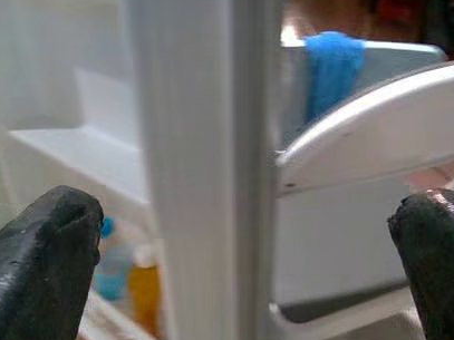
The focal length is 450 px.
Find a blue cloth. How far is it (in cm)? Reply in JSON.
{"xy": [336, 56], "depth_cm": 78.4}
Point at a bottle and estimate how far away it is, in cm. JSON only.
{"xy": [144, 284], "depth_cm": 55.5}
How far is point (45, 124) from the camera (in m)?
0.574
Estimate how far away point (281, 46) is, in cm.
32.5
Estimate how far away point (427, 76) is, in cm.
33.8
